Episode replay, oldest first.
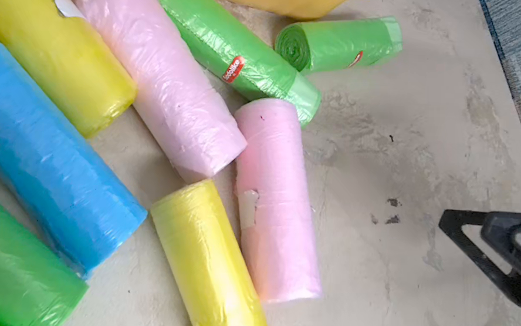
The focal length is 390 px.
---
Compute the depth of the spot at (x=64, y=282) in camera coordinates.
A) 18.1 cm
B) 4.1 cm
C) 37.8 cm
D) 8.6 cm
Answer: A
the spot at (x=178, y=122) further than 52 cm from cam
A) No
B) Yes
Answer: A
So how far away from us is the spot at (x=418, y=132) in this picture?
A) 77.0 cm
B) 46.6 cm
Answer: B
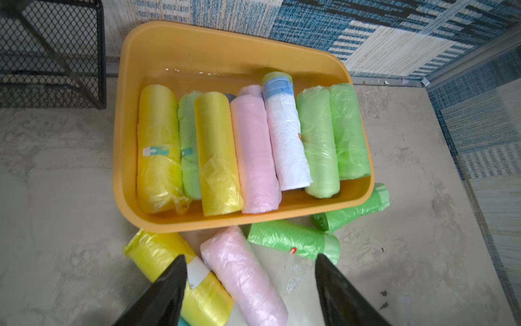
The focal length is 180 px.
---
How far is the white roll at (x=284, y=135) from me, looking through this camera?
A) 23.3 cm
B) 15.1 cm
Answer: A
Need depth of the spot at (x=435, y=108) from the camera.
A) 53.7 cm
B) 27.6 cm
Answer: A
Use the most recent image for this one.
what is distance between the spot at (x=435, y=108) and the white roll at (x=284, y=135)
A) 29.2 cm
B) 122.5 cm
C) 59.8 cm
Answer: C
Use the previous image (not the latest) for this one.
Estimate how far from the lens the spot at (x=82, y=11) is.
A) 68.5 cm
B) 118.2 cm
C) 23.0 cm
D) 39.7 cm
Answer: C
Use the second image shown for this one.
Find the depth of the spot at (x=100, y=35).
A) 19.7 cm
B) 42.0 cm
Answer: A
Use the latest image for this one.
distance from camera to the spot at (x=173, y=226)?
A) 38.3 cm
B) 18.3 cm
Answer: B
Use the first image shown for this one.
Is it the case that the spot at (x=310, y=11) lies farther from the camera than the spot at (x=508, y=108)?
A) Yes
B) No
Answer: B
